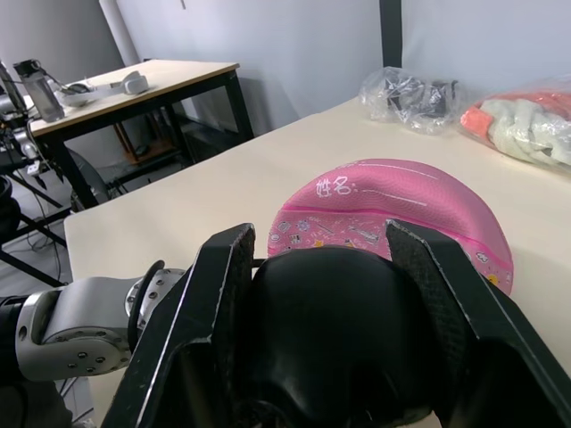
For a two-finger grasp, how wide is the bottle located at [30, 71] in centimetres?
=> I'd put it at 6.7 cm.
